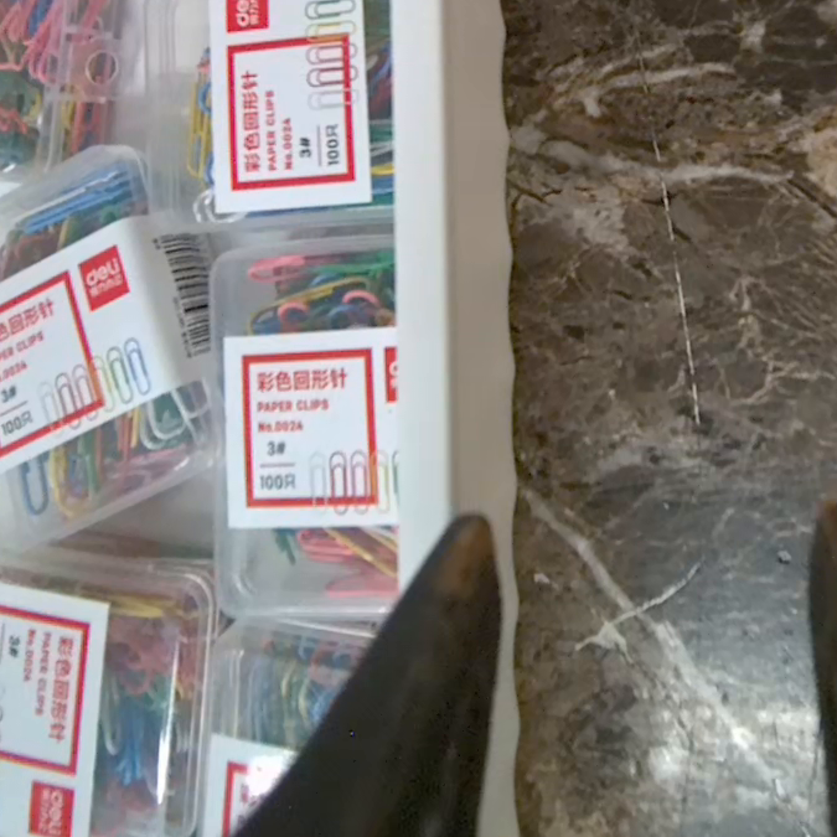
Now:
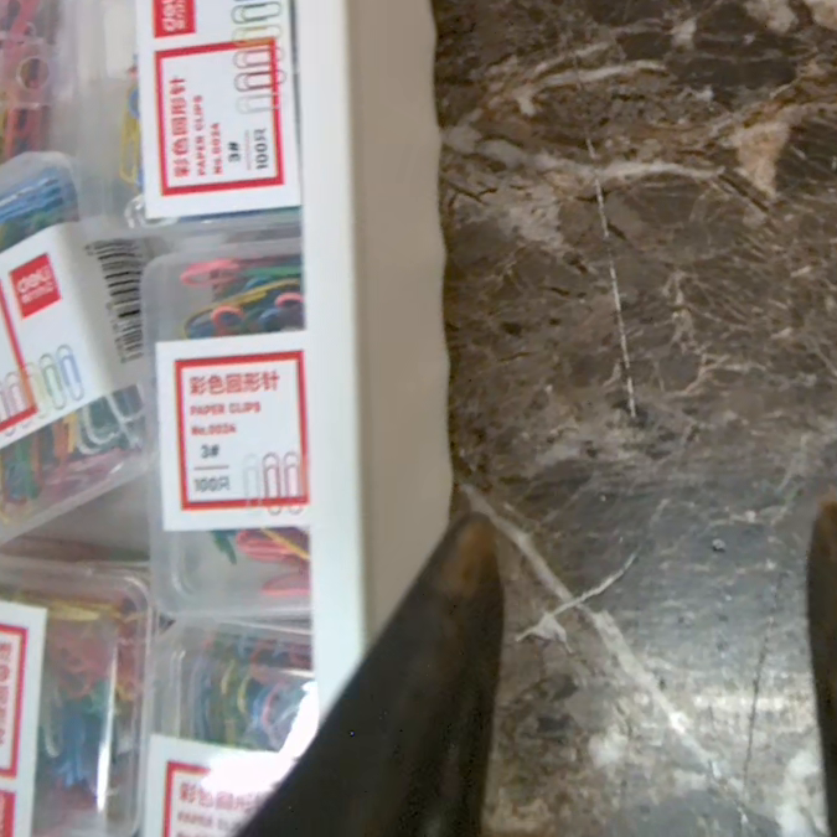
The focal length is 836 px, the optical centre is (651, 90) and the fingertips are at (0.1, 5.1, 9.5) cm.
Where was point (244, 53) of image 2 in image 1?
[317, 49]
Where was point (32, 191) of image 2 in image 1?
[101, 184]
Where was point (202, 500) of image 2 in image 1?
[267, 498]
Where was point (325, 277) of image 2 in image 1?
[417, 275]
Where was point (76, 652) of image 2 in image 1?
[136, 649]
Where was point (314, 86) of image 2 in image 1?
[408, 81]
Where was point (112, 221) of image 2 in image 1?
[180, 215]
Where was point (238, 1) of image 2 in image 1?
out of view
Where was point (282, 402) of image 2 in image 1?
[350, 400]
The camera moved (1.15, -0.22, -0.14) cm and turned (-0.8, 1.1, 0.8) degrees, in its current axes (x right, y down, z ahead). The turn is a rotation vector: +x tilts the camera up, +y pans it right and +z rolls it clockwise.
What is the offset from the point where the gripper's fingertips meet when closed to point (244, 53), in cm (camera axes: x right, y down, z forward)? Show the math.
Same point in image 1: (317, 49)
Lens distortion: small
Without the rotation = (317, 49) rotated by (0.8, -1.1, -0.8) degrees = (297, 42)
Disparity in x = 297 − 244 = 53 px
Pixels from centre = 297 − 651 = -354 px
Depth = (focal length × move right − pixels from centre × move ahead) / disparity = (836 × 1.15 − (-354) × (-0.14)) / 53 = (961.4 − 49.56) / 53 = 911.84 / 53 = 17.2 cm
Right of the camera = (x − centre x) × depth / focal length = (244 − 651) × 17.2 / 836 = -8.4 cm
Down from the camera = (y − centre y) × depth / focal length = (53 − 90) × 17.2 / 836 = -0.8 cm
From the fingertips = (right, down, depth) − fingertips = (-8.4, -0.8, 17.2) − (0.1, 5.1, 9.5) = (-8.5, -5.9, 7.7) cm
Would closing now pinch that exact spot? no
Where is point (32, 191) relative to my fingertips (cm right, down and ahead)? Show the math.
Same point in image 1: (101, 184)
Lens distortion: small
Without the rotation = (101, 184) rotated by (0.8, -1.1, -0.8) degrees = (80, 181)
Disparity in x = 80 − 32 = 48 px
Pixels from centre = 80 − 651 = -571 px
Depth = (focal length × move right − pixels from centre × move ahead) / disparity = (836 × 1.15 − (-571) × (-0.14)) / 48 = (961.4 − 79.94) / 48 = 881.46 / 48 = 18.4 cm
Right of the camera = (x − centre x) × depth / focal length = (32 − 651) × 18.4 / 836 = -13.6 cm
Down from the camera = (y − centre y) × depth / focal length = (191 − 90) × 18.4 / 836 = 2.2 cm
From the fingertips = (right, down, depth) − fingertips = (-13.6, 2.2, 18.4) − (0.1, 5.1, 9.5) = (-13.7, -2.9, 8.9) cm
Would closing now pinch that exact spot? no
